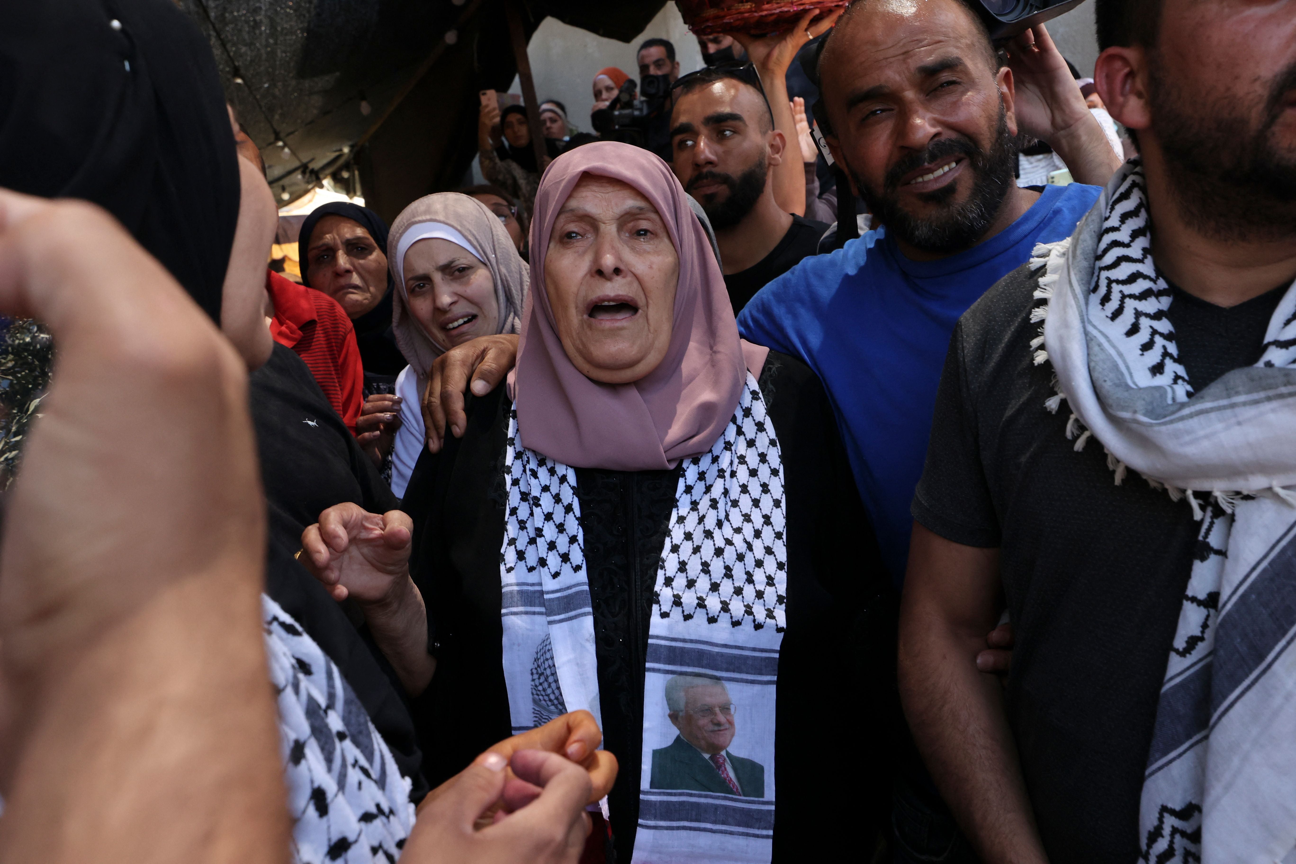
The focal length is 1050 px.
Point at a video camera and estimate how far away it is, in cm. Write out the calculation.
Location: (631, 110)
Endpoints: (603, 136), (668, 77)
Apparent size = √((668 − 603)² + (136 − 77)²) = 88 px
Real size ≈ 33.0 cm
Depth = focal length × real size ÷ apparent size = 1050 × 33.0 ÷ 88 = 393.8 cm
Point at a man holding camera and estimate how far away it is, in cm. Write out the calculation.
Location: (657, 92)
Endpoints: (656, 39), (657, 154)
Apparent size = √((657 − 656)² + (154 − 39)²) = 115 px
Real size ≈ 43.3 cm
Depth = focal length × real size ÷ apparent size = 1050 × 43.3 ÷ 115 = 395.3 cm
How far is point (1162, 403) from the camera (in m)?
1.232
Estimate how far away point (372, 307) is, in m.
2.903
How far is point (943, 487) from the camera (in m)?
1.458
